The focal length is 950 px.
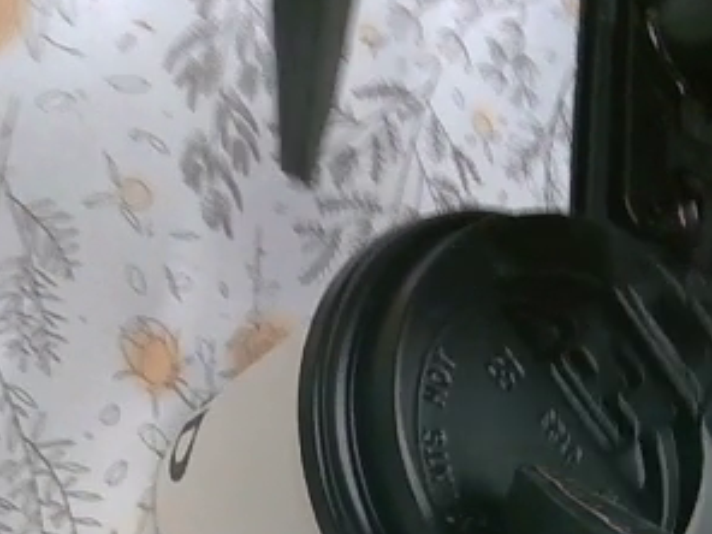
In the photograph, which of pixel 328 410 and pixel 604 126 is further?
pixel 604 126

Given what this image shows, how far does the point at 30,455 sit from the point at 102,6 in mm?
137

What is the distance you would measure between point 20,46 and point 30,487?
123 mm

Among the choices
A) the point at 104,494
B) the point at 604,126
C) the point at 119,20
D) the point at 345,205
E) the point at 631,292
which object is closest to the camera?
the point at 631,292

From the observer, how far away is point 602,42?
42.2cm

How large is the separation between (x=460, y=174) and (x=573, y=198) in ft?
0.198

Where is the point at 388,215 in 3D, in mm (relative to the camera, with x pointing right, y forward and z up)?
(10, 324, 17)

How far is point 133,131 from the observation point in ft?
0.903

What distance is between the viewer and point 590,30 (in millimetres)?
425

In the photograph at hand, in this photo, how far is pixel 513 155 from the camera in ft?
1.220

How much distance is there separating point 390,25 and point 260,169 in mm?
89

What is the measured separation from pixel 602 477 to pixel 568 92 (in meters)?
0.265

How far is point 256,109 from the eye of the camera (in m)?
0.305

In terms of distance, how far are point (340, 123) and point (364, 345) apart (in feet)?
0.593

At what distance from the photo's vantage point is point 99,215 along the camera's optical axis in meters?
0.260

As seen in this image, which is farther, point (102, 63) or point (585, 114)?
point (585, 114)

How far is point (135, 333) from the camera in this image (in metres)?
0.255

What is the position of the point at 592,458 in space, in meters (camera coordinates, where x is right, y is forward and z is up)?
(0.040, 0.164, -0.033)

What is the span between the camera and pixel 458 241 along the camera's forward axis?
6.46 inches

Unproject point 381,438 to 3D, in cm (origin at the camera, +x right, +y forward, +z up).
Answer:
(0.4, 14.6, -2.7)

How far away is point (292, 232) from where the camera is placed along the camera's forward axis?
0.298m

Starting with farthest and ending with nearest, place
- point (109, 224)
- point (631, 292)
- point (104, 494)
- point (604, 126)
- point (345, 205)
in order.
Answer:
1. point (604, 126)
2. point (345, 205)
3. point (109, 224)
4. point (104, 494)
5. point (631, 292)

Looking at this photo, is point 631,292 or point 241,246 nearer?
point 631,292
